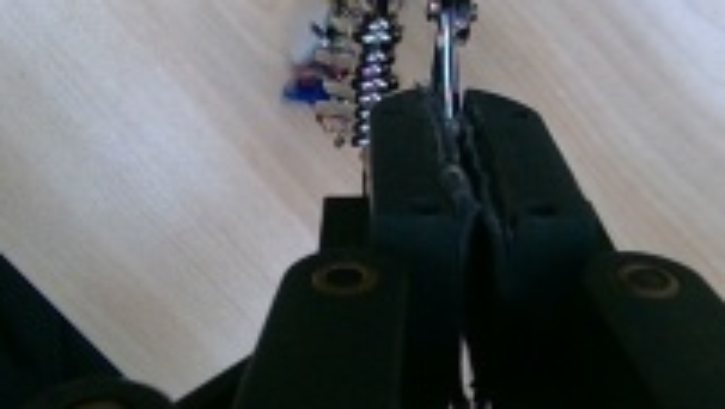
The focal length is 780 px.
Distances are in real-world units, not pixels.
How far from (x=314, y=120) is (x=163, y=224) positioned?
0.069 metres

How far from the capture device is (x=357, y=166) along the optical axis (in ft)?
0.954

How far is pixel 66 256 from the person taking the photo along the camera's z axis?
11.69 inches

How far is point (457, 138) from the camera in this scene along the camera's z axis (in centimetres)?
10.6

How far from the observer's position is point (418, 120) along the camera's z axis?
10.7 cm

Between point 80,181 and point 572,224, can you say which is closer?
point 572,224

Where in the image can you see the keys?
(342, 52)

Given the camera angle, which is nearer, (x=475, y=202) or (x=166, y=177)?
(x=475, y=202)

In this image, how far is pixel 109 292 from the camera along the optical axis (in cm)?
30.1

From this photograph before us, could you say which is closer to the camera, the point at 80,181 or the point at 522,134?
the point at 522,134

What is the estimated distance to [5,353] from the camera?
367 millimetres

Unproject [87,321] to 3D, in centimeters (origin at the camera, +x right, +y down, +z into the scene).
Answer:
(-10.4, 4.4, 30.5)

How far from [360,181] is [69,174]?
10.6 centimetres

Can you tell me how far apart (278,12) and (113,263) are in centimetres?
11.3

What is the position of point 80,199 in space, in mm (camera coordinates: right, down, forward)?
(-103, -2, 291)

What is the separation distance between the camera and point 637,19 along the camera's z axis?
277 millimetres

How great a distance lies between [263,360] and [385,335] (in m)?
0.010

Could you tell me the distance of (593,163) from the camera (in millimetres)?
292
